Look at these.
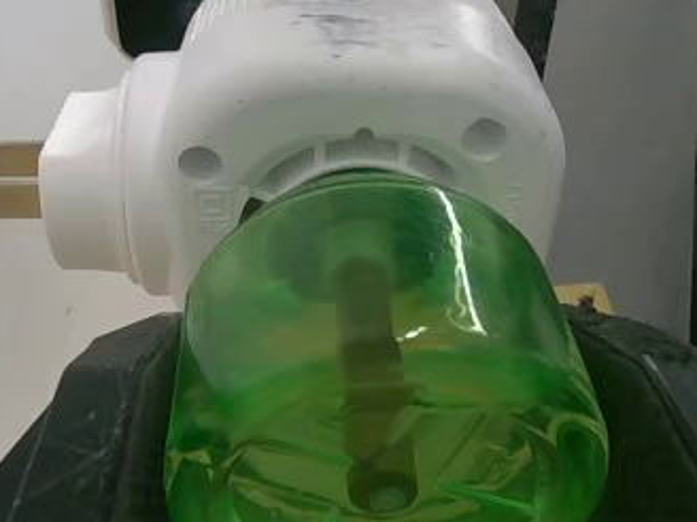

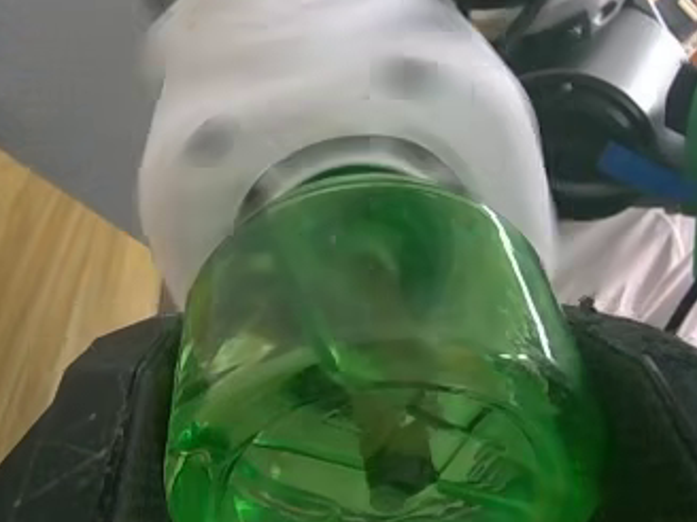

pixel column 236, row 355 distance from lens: 8.0 cm
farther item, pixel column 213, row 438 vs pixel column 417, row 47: pixel column 417, row 47
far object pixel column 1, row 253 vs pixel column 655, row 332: pixel column 1, row 253
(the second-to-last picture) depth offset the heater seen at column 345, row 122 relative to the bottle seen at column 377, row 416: 2.7 cm
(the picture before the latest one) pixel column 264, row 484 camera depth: 7.7 cm
